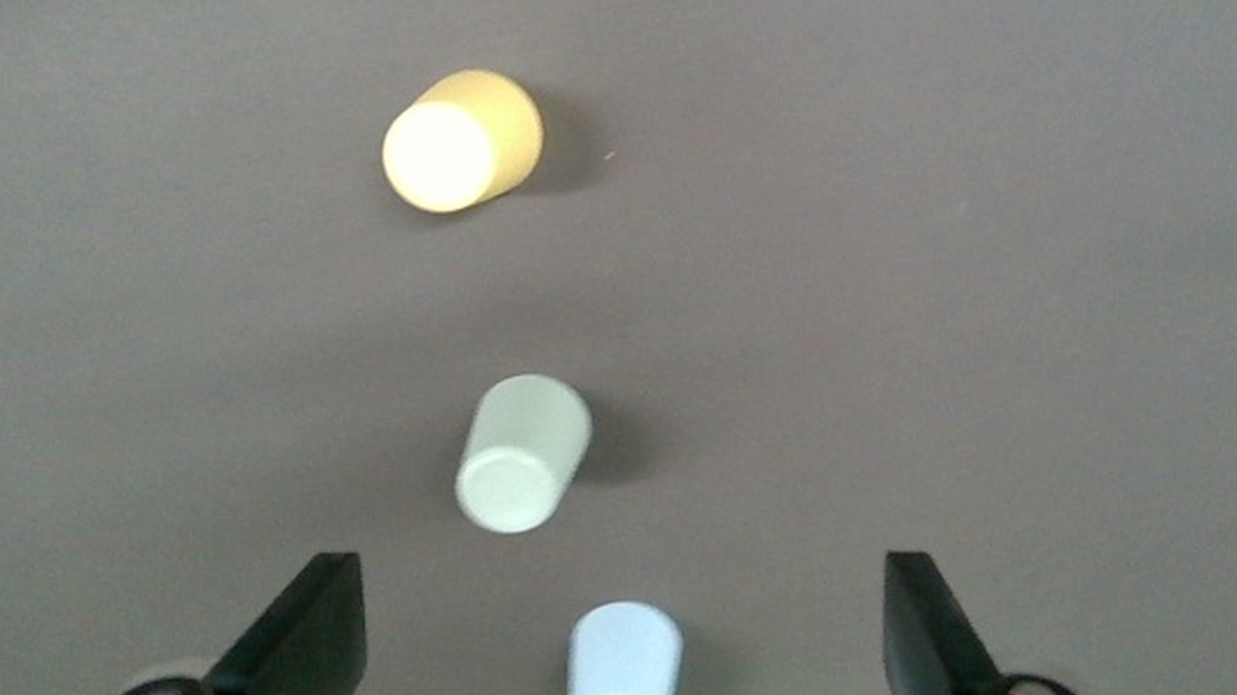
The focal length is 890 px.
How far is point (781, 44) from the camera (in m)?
0.517
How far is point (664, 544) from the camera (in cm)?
61.7
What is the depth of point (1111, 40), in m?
0.513
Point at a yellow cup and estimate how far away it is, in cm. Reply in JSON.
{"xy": [462, 143], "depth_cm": 45.0}
